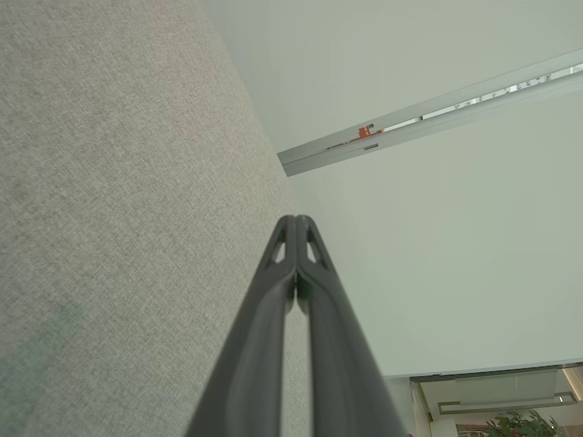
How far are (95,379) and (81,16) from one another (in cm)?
21.4

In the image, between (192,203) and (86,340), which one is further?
(192,203)

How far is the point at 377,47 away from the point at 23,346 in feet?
2.264

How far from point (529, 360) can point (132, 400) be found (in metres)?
1.296

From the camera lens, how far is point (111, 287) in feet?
0.516

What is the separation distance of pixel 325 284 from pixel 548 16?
2.473 ft

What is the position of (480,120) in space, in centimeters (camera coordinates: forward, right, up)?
(64.2, 41.7, 21.8)

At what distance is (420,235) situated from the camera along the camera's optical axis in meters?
0.828

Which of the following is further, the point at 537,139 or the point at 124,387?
the point at 537,139

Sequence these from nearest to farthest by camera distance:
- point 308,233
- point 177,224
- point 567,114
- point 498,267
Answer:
point 308,233
point 177,224
point 567,114
point 498,267

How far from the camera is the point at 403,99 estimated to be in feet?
2.100

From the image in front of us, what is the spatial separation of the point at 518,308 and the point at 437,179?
0.541 metres

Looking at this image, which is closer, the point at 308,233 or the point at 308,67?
the point at 308,233

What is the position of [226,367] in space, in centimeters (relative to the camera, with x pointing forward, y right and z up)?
(5.6, -1.2, -2.8)

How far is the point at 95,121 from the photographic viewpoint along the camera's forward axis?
167 millimetres

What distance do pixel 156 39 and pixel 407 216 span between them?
2.368ft

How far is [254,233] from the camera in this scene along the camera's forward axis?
0.305 meters

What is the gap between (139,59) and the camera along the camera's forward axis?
214mm

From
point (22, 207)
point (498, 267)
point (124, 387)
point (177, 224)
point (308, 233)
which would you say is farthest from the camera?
point (498, 267)

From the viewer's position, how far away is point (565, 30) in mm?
519

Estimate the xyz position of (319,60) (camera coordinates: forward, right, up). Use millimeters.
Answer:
(629, 61, 346)

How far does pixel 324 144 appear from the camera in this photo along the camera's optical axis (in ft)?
2.407

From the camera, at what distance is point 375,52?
0.599m
